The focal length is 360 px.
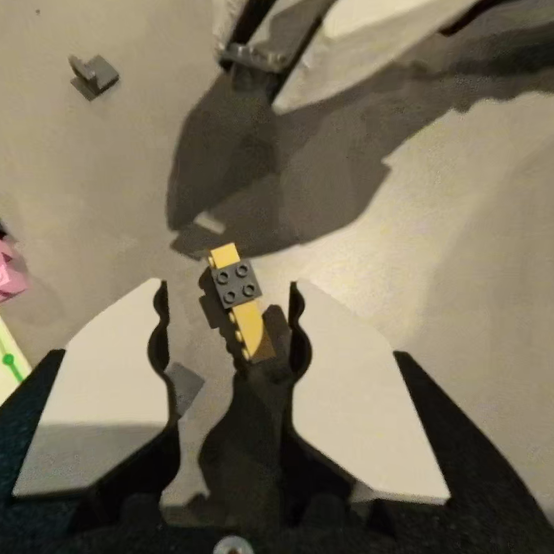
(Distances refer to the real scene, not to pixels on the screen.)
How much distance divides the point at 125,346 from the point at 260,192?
11.2 centimetres

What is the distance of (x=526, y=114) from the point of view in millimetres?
209

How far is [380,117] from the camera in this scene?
0.198m

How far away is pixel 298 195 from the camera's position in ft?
0.593

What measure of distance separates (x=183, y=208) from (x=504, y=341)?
0.517 feet

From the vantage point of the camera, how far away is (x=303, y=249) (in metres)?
0.173

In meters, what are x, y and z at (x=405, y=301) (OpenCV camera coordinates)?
(0.057, 0.012, 0.173)

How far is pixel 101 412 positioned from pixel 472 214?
18.5 cm

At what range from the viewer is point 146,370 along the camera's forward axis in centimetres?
8.1

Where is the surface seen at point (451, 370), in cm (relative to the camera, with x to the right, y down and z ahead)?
(7.5, 4.2, 16.7)

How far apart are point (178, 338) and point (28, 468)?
0.098 metres

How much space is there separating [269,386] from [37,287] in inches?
4.47

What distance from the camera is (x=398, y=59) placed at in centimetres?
20.9

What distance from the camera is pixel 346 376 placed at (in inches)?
3.40

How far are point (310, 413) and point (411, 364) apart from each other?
1.26 inches

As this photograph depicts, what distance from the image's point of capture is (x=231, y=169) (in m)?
0.180

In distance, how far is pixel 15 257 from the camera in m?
0.153

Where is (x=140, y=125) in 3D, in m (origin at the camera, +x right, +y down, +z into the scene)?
(-0.069, -0.074, 0.179)
